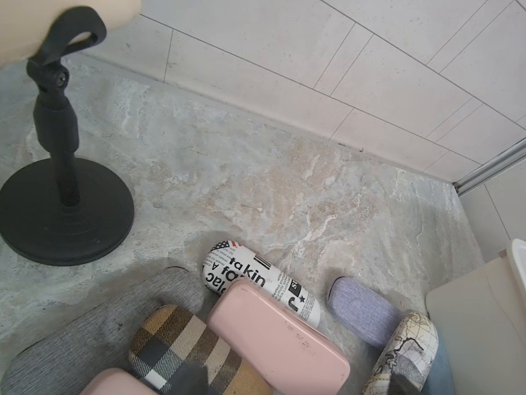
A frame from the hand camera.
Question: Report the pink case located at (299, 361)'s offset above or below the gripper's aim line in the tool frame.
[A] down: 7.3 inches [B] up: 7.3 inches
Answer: A

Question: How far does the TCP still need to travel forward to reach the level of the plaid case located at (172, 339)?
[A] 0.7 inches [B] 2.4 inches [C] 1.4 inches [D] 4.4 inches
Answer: D

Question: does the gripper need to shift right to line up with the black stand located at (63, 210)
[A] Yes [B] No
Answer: B

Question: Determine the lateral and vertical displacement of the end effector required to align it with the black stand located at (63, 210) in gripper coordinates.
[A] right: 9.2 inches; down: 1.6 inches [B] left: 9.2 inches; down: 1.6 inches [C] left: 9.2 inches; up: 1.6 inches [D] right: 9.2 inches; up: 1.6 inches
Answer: B

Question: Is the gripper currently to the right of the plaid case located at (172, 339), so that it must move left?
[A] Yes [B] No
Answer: A

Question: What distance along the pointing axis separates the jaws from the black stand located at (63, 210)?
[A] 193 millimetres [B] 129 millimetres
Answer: A

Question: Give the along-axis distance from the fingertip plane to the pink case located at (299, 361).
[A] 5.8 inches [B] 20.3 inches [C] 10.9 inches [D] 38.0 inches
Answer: A

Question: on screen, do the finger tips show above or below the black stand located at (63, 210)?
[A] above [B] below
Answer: B

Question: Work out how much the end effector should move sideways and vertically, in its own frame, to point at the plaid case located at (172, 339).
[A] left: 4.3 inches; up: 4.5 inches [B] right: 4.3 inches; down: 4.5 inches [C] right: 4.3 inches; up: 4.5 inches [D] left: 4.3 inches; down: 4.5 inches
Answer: D

